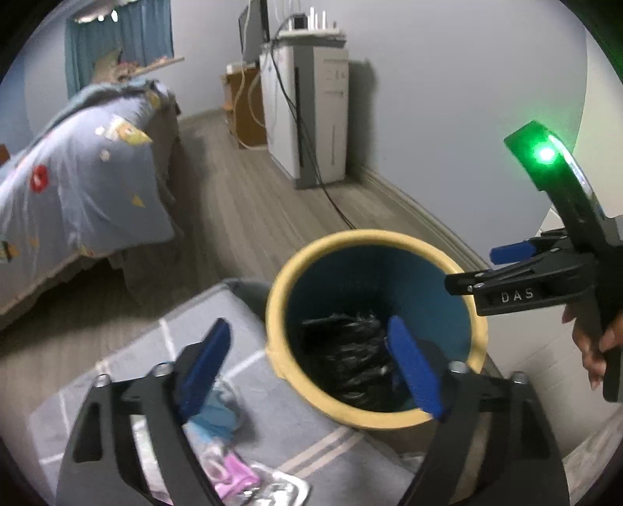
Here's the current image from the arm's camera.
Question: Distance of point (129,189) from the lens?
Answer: Approx. 400mm

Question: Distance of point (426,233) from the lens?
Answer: Approx. 717mm

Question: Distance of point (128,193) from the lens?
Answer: Approx. 403mm

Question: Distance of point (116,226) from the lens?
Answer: Approx. 413mm

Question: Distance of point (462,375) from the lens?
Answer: Approx. 65mm

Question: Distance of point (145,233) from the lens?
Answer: Approx. 471mm

